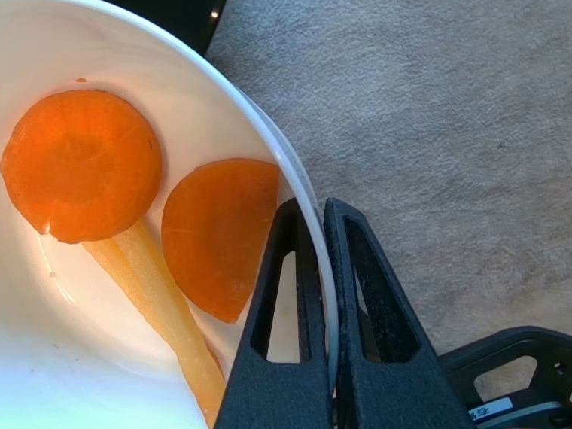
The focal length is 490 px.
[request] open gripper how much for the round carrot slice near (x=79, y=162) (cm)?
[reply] Around 4.3 centimetres across.
